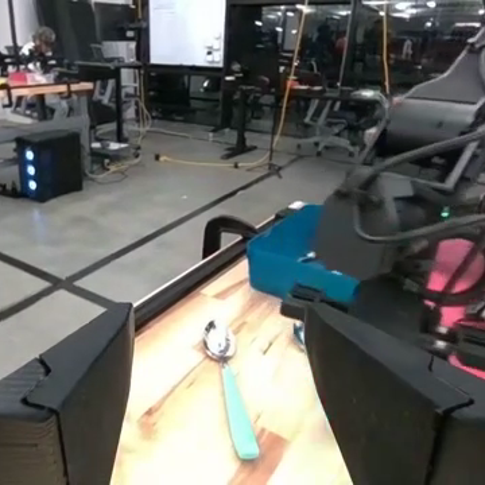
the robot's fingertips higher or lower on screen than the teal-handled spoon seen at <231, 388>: higher
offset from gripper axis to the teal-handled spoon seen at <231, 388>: 4.1 cm to the right, 23.3 cm down
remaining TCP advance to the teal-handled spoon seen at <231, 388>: 27.3 cm
